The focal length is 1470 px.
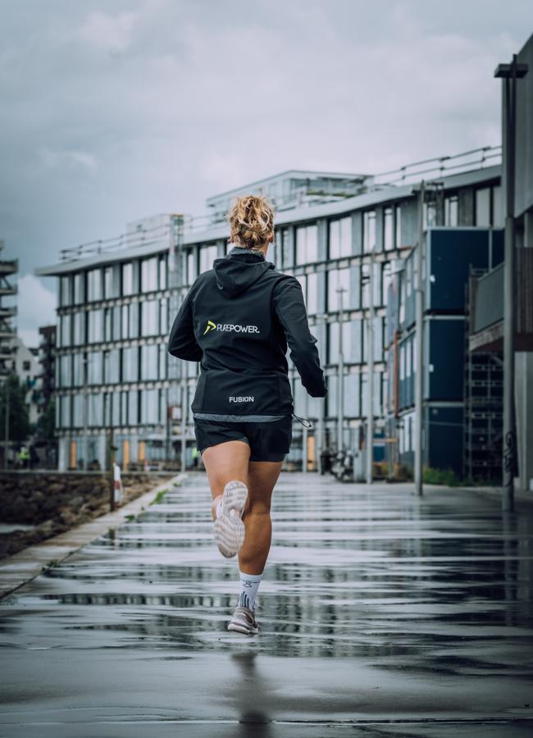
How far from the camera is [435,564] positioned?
1243 cm

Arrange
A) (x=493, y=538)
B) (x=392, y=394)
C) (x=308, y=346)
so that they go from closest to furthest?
1. (x=308, y=346)
2. (x=493, y=538)
3. (x=392, y=394)

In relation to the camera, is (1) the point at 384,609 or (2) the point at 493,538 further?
(2) the point at 493,538

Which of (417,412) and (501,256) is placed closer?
(417,412)

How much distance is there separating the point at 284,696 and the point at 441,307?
168ft

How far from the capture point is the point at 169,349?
7.34 metres

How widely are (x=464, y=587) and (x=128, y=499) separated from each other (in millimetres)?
27303

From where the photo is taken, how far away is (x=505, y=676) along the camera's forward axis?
19.4ft

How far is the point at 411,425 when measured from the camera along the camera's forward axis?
60938mm

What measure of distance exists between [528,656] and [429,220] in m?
73.2

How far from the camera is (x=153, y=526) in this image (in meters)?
19.3

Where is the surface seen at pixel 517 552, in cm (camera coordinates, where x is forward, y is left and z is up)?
(1409, -239, -175)

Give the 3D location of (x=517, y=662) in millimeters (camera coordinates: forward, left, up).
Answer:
(6312, -1076, -1259)

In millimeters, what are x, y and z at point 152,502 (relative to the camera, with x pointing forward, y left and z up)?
(30172, 2324, -2727)

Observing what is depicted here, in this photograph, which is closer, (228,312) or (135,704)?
(135,704)

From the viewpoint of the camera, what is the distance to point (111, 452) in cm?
2912

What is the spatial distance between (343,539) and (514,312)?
35.5ft

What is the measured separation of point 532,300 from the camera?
103ft

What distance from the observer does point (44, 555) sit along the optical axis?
13023 mm

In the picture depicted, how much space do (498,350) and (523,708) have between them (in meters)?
33.7

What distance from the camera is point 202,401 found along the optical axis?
695 cm

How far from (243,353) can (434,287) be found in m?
49.1

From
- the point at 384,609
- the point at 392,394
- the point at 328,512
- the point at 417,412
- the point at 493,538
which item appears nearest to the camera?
the point at 384,609
